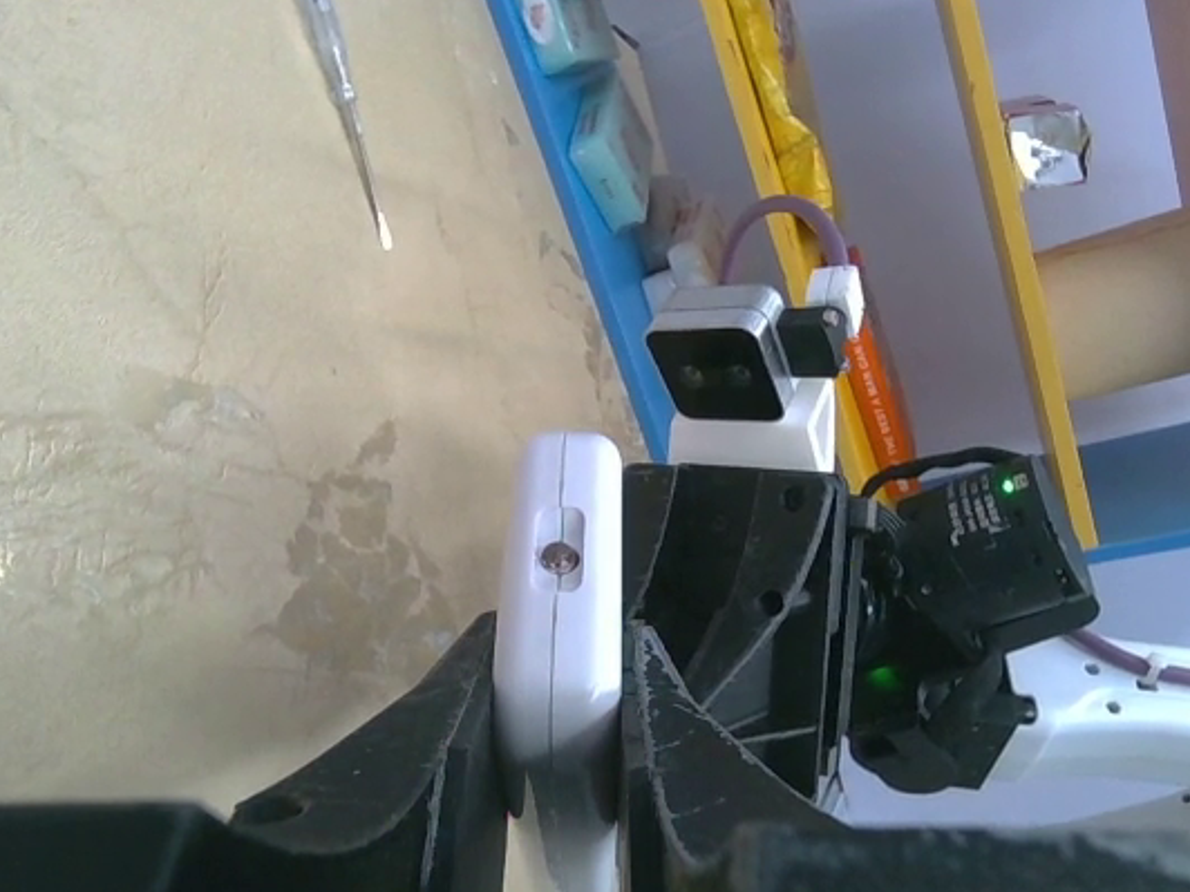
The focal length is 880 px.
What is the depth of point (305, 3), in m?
0.39
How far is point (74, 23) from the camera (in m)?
0.28
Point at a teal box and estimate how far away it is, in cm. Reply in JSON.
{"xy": [611, 144], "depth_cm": 60.4}
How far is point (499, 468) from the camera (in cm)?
45.0
